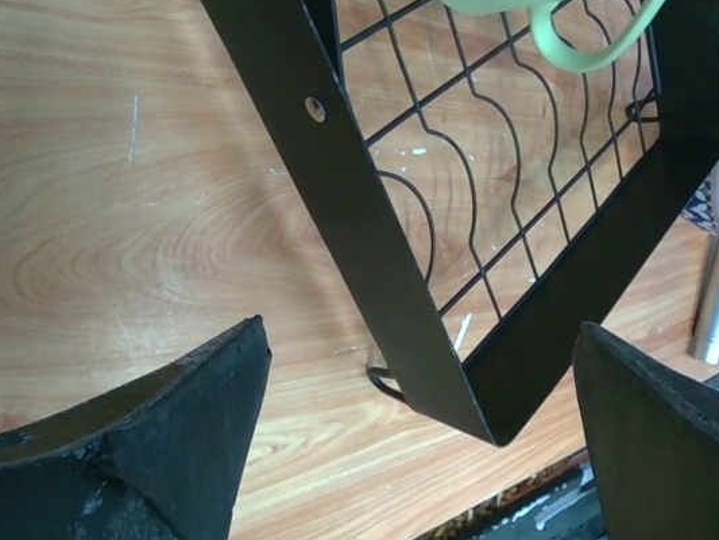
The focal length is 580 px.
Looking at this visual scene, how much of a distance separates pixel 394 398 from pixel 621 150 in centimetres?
24.7

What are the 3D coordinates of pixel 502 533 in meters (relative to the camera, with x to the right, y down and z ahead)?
(0.095, 0.175, 0.378)

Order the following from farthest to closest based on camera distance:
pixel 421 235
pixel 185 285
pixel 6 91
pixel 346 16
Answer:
pixel 421 235 > pixel 346 16 > pixel 185 285 > pixel 6 91

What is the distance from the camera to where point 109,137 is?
7.91 inches

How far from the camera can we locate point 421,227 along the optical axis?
0.292m

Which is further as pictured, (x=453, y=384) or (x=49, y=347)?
(x=453, y=384)

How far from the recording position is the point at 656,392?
9.4 centimetres

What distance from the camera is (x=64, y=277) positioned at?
0.653 feet

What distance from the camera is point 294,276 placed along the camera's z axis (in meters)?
0.251

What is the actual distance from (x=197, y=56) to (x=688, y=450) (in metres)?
0.198

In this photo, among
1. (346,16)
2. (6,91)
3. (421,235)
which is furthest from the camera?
(421,235)

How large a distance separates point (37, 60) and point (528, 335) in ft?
0.775

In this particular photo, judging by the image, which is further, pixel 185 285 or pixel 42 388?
pixel 185 285

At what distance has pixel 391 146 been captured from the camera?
0.273 m

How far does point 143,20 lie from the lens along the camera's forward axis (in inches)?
7.93

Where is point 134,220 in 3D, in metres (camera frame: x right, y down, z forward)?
(-0.077, -0.017, 0.209)

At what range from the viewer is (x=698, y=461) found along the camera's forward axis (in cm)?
7.9

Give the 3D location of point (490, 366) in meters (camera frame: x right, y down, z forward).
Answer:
(0.066, 0.049, 0.289)

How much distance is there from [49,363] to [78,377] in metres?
0.010

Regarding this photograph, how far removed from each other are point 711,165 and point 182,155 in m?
0.319

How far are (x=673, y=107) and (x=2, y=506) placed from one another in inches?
16.76

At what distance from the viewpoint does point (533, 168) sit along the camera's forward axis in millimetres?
342

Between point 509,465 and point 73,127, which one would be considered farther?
point 509,465
